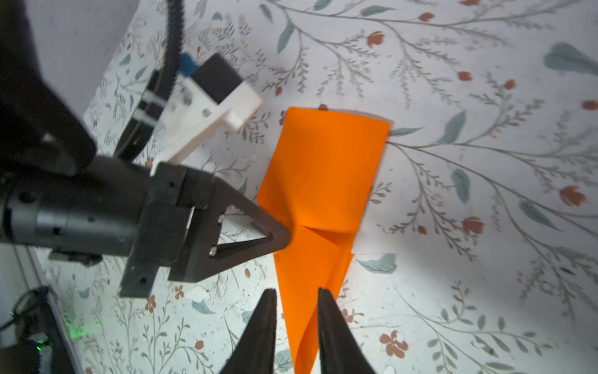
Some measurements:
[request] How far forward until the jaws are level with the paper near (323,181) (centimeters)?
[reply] 10.3
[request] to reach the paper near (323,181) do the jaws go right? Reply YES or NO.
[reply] YES
